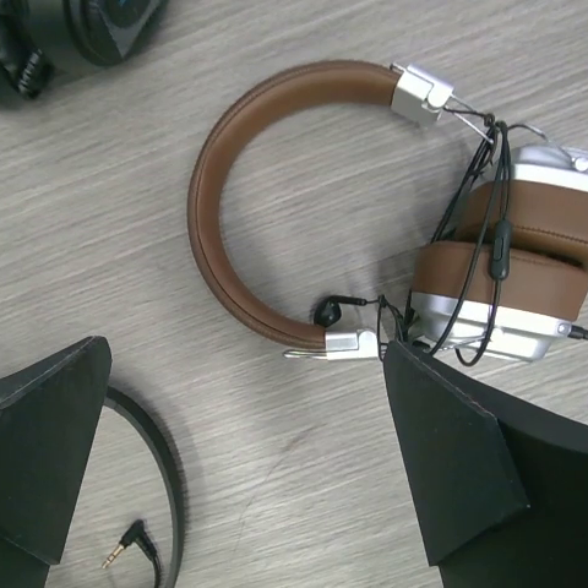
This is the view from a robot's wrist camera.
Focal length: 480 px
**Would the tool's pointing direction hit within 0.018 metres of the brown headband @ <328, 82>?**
no

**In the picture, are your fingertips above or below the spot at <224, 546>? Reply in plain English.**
The fingertips appear above the spot at <224, 546> in the picture.

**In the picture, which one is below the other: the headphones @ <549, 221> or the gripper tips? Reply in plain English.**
In the picture, the gripper tips are below the headphones @ <549, 221>.

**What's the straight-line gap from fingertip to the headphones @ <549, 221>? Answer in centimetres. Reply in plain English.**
The headphones @ <549, 221> is located 14.4 centimetres from the end effector's fingertips.

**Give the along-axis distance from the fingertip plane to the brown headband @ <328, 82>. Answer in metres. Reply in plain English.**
Counting only the direction the gripper points, the brown headband @ <328, 82> is ahead of the jaw tips by 0.159 metres.

